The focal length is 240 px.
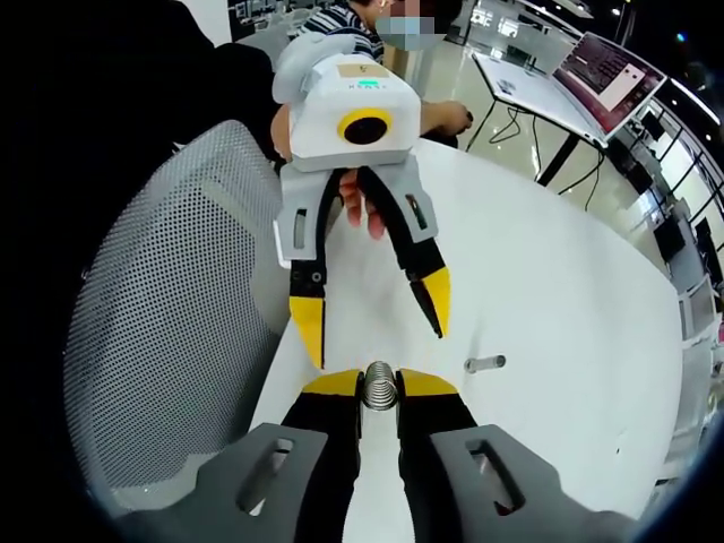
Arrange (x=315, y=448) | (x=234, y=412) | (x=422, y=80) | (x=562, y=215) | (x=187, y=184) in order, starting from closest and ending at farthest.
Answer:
(x=315, y=448)
(x=187, y=184)
(x=234, y=412)
(x=562, y=215)
(x=422, y=80)

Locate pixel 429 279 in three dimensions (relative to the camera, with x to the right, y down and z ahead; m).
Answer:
(0.038, 0.008, 0.154)

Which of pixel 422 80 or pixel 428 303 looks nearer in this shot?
pixel 428 303

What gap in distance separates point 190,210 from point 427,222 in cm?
17.6

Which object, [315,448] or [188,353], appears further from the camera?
[188,353]

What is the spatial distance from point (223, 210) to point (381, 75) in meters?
0.158

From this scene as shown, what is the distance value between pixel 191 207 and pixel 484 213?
350mm

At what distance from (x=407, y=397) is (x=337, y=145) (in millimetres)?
121

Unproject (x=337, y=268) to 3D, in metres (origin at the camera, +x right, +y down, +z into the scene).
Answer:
(-0.037, 0.001, 0.264)

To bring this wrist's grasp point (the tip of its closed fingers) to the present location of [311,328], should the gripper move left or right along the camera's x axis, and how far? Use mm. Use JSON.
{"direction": "left", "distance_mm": 39}

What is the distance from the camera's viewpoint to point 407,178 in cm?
15.6

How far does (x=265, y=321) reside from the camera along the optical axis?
23.9cm

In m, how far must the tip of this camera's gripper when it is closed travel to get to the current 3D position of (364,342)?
0.105

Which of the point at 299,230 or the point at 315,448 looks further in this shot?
the point at 299,230

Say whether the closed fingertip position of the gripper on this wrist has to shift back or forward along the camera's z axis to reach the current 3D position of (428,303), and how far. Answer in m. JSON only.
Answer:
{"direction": "forward", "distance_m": 0.031}

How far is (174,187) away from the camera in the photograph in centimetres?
12.1

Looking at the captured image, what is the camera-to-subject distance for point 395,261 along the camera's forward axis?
0.892 ft

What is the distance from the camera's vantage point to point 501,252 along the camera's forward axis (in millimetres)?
287

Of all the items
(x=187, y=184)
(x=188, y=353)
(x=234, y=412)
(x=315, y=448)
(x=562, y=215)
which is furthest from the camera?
(x=562, y=215)

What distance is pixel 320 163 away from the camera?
12.9 centimetres

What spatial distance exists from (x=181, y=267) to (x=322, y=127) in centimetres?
14.8

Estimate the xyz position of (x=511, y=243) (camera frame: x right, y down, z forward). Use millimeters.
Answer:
(198, -33, 295)

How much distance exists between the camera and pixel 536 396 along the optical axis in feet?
0.662

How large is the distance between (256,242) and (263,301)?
63mm

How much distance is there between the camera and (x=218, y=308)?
183 millimetres

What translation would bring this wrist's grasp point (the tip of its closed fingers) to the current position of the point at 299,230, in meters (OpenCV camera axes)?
(-0.048, -0.084, 0.014)

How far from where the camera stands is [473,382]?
21.2 centimetres
